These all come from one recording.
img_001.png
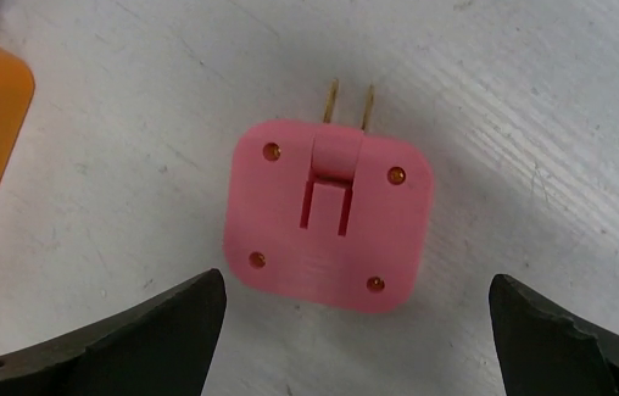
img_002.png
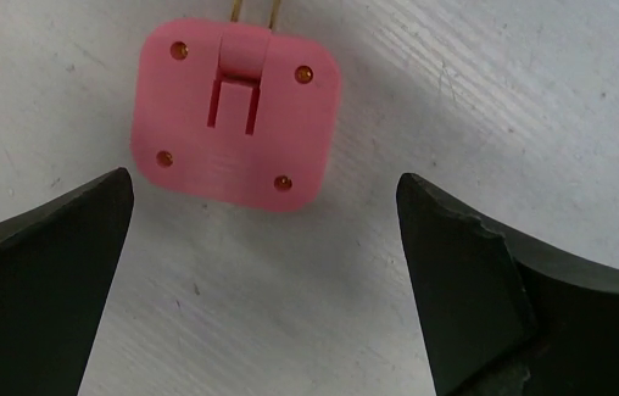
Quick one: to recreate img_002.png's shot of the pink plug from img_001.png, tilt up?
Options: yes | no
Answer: no
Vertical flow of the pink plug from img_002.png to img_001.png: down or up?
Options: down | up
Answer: down
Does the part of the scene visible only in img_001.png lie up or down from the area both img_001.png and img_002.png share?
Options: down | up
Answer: up
